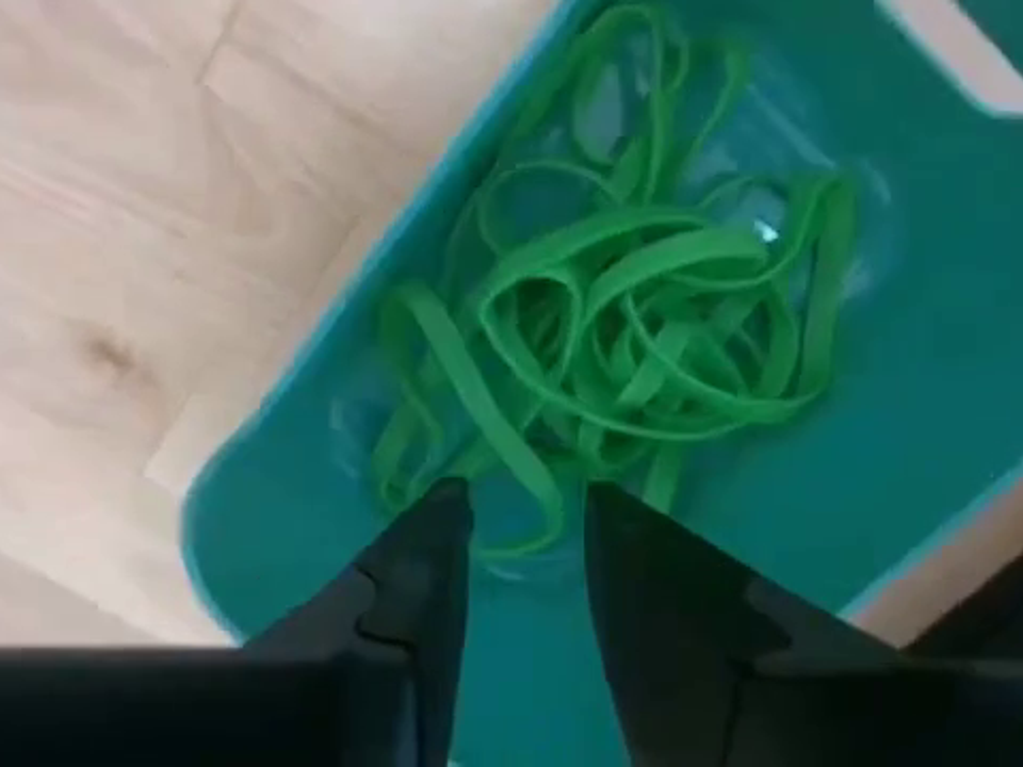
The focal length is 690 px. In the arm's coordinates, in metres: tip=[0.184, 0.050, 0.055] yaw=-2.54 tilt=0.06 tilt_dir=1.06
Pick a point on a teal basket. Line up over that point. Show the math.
Teal basket: at (977, 278)
Where the gripper would land: (526, 398)
Offset right in the image: about 0.083 m
Offset up in the image: about 0.029 m
Image right, in the arm's axes = (cos(yaw), sin(yaw)) = (cos(-2.54), sin(-2.54)) = (-0.824, -0.566)
Image up, in the arm's axes = (-sin(yaw), cos(yaw)) = (0.566, -0.824)
Move = offset right * image right + offset up * image up = 0.083 * (-0.824, -0.566) + 0.029 * (0.566, -0.824) = (-0.052, -0.071) m
Target = tip + move = (0.184, 0.050) + (-0.052, -0.071) = (0.132, -0.021) m
Distance to move = sqrt((-0.052)^2 + (-0.071)^2) = 0.088 m
Lined up to begin with (within 0.02 m)? 0.088 >= 0.02, so no
